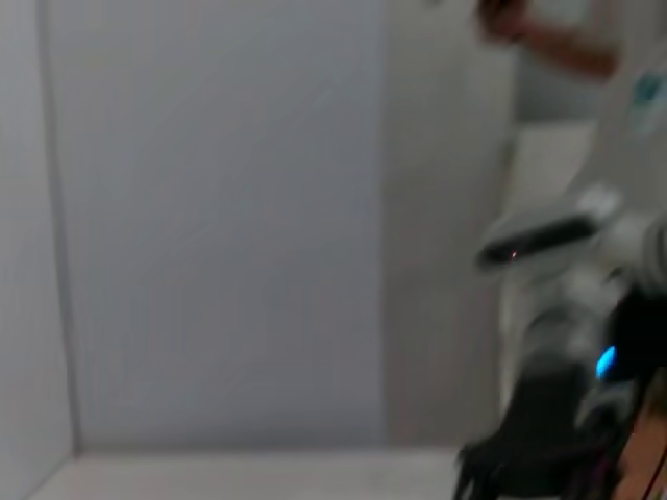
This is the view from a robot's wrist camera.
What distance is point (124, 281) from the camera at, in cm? From the viewpoint of this photo, point (124, 281) is 76.4 centimetres away.
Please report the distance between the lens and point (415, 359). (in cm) Point (415, 359) sits 128.2 centimetres from the camera.
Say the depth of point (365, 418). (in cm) Measured from the camera, point (365, 418) is 78.2 centimetres away.
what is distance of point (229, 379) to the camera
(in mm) The camera is separated from point (229, 379) by 779 millimetres.
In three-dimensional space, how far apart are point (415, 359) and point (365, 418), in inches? The Euclidean distance from point (415, 359) to point (365, 418) measures 20.4 inches.
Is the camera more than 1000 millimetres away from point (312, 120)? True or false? False.
